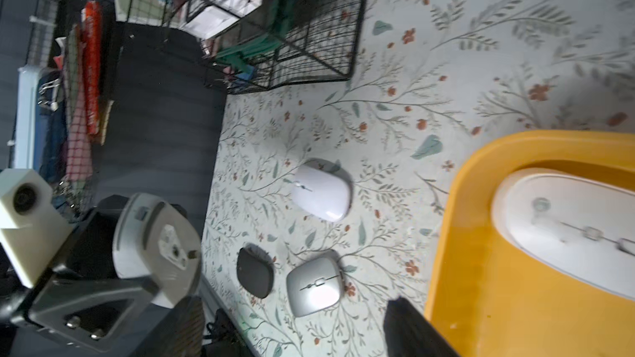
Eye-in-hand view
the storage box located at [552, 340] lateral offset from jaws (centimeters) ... right 17.6
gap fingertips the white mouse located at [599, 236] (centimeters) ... 19.2
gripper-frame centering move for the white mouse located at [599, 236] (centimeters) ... right 17.8, down 2.9
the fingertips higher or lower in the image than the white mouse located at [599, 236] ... lower
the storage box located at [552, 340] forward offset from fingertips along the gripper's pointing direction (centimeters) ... 5.9
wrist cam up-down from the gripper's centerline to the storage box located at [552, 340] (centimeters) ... down 10.9
